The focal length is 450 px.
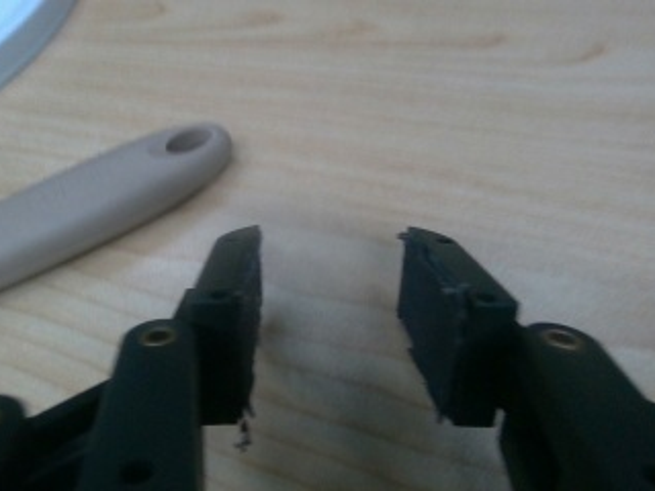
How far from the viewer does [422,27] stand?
0.566 ft

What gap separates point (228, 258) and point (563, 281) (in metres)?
0.09

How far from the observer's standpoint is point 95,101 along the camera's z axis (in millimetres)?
154

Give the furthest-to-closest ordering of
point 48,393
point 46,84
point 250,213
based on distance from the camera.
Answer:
point 46,84 > point 250,213 > point 48,393

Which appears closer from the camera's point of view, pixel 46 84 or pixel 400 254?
pixel 400 254

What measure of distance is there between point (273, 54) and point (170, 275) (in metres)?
0.10

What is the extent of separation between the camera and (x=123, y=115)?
15.1 cm

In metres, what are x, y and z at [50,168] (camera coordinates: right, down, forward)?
(-0.092, -0.025, 0.139)

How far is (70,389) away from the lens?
104 mm

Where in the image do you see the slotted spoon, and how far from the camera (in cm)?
[39,224], 11.2 cm

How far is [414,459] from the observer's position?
9.9 cm

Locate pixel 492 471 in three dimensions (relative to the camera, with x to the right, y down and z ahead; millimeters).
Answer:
(35, 48, 98)

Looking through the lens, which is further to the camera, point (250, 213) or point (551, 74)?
point (551, 74)

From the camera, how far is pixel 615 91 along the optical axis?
6.08 inches

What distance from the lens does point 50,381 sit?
0.10 m

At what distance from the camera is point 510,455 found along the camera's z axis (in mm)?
72

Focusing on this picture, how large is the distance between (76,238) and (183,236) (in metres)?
0.03

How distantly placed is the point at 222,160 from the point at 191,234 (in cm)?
2.5
